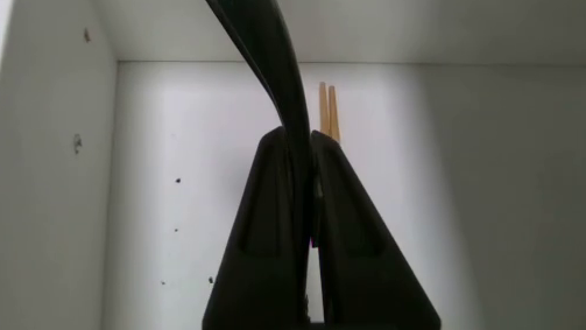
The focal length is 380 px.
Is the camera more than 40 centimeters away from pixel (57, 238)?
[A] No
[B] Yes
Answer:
A
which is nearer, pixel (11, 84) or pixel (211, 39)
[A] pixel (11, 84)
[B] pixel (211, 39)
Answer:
A
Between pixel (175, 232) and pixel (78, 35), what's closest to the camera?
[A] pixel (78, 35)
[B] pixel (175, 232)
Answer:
A
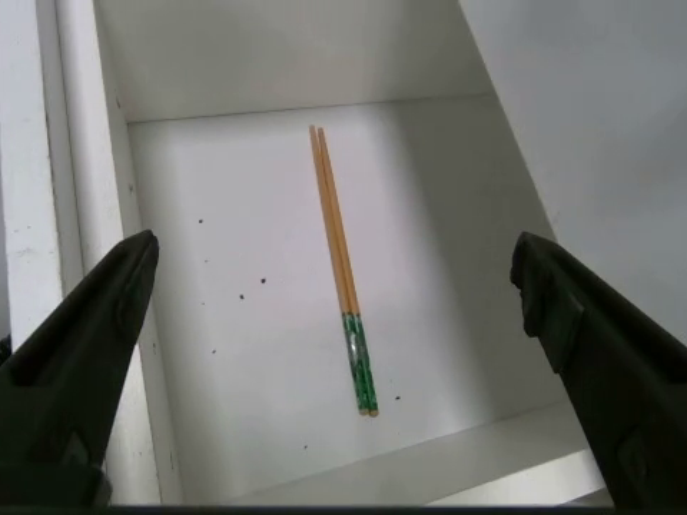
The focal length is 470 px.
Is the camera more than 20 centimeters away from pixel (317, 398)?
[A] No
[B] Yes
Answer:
B
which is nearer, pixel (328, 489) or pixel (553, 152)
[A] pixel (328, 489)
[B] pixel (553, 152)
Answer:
B
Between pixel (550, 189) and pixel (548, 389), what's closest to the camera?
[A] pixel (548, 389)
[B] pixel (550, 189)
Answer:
B
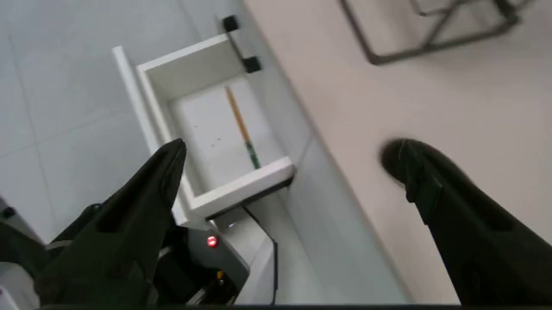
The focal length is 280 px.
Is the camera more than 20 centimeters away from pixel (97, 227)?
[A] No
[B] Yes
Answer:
A
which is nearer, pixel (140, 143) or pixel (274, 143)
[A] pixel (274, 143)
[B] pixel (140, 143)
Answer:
A
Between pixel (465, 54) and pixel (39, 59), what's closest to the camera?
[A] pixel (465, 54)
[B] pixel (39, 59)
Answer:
A
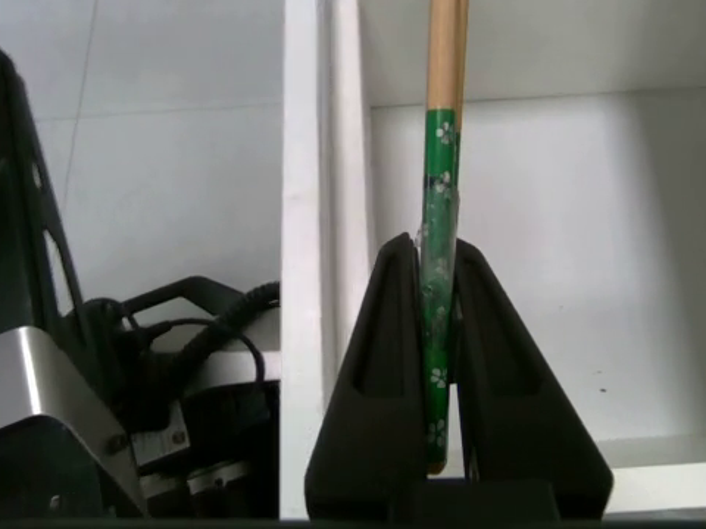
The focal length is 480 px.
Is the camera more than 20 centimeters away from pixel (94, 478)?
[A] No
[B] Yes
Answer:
B
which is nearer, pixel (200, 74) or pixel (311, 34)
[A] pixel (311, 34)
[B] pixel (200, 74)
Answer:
A
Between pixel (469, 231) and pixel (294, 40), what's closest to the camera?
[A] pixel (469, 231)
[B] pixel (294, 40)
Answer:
B
